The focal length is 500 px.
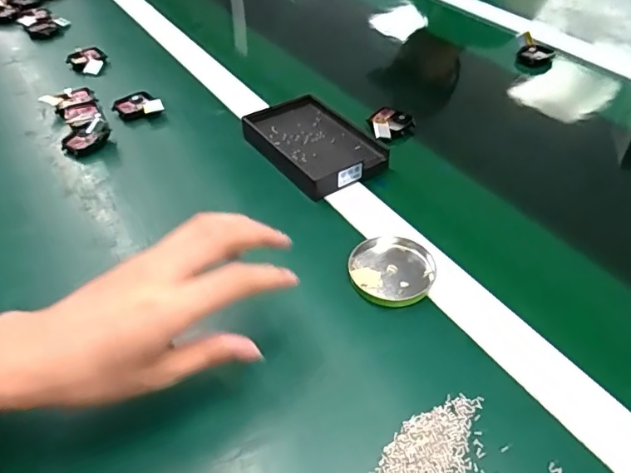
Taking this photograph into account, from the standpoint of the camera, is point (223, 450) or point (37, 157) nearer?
point (223, 450)

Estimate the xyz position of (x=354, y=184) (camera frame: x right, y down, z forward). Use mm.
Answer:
(37, -49, 477)

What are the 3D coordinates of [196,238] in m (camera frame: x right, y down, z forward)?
(-0.070, 0.001, 0.297)

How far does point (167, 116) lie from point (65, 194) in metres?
0.150

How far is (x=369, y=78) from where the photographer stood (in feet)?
4.771

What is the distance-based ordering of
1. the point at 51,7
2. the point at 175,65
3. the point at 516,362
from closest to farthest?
1. the point at 516,362
2. the point at 175,65
3. the point at 51,7

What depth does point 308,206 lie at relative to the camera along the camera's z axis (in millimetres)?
460

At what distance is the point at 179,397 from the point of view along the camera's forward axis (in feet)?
1.111

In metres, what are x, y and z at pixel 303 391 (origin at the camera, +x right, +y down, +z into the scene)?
(-0.008, 0.101, 0.328)

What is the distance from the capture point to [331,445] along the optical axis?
0.301m

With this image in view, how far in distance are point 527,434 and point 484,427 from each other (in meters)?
0.025

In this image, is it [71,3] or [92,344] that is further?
[71,3]

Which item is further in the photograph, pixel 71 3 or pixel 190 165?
pixel 71 3

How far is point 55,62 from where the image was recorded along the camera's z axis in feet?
2.216

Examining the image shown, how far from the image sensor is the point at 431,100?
4.871 ft

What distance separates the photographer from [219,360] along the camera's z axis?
11.57 inches

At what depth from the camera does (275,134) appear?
0.511 m

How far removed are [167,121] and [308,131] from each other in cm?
16.8

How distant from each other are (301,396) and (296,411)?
0.011 m

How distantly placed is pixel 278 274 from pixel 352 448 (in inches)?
4.42

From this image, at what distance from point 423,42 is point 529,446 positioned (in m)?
1.244

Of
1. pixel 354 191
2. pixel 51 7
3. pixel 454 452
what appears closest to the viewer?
pixel 454 452

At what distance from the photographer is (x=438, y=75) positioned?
142.5cm
